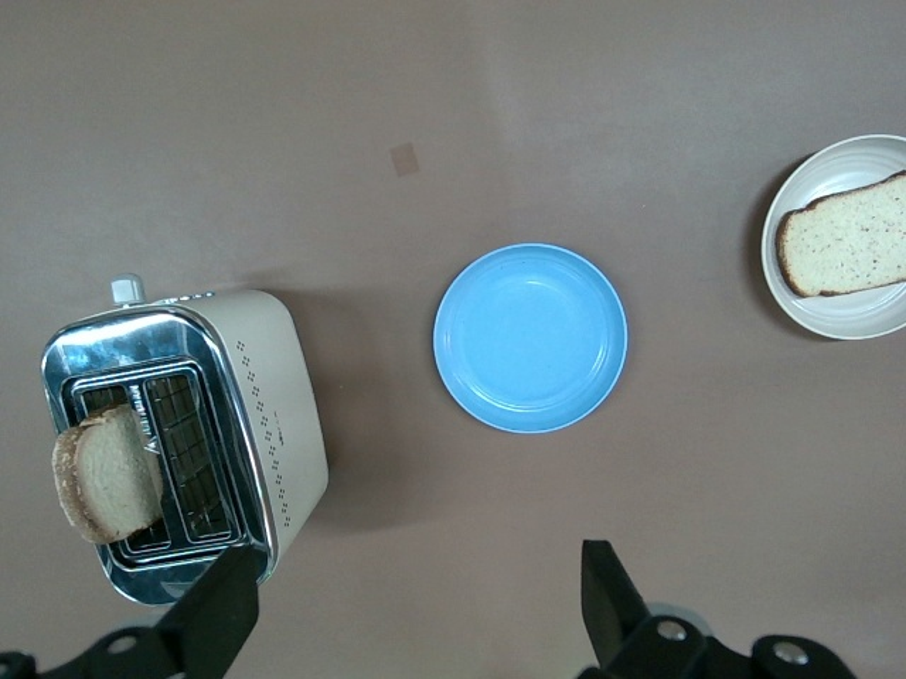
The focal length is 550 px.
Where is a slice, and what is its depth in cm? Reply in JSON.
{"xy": [841, 246], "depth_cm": 54.6}
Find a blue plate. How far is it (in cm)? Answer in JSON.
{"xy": [530, 326], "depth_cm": 58.0}
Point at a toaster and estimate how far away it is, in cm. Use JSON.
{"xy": [208, 368], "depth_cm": 41.8}
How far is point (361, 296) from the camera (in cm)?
58.8
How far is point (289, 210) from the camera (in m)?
0.575
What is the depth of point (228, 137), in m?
0.564
